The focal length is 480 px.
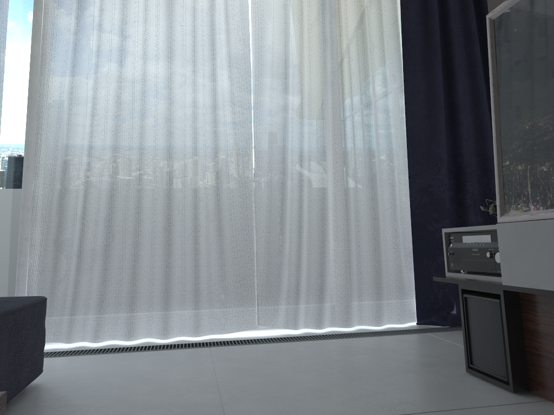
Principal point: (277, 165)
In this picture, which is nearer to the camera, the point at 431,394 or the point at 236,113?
the point at 431,394

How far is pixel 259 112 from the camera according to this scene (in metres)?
2.66

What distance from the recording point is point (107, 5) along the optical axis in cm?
263

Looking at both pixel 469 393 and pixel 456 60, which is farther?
pixel 456 60

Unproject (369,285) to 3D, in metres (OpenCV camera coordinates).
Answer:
(0.51, 0.66, 2.61)

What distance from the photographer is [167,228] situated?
7.98 feet

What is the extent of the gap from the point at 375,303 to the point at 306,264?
1.39ft

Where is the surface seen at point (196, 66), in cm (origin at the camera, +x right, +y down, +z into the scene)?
(-44, -54, 263)

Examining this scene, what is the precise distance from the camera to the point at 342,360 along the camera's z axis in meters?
1.89

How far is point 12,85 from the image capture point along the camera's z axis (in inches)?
102

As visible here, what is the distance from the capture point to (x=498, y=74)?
155 centimetres

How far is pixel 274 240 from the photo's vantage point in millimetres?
2552

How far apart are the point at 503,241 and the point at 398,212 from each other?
4.21 feet

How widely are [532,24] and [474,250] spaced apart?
785 millimetres

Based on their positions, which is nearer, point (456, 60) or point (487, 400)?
point (487, 400)

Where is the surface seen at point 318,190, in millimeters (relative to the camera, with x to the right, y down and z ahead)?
(229, 141, 2640)

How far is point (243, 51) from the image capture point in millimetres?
2703

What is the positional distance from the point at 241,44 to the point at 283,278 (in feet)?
4.34

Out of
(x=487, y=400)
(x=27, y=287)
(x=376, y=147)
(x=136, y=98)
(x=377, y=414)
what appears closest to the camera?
(x=377, y=414)

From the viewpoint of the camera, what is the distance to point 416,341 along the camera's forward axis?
87.1 inches

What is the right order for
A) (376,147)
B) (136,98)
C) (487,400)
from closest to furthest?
(487,400), (136,98), (376,147)

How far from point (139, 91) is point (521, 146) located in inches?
74.3

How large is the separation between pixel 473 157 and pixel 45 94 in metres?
2.42
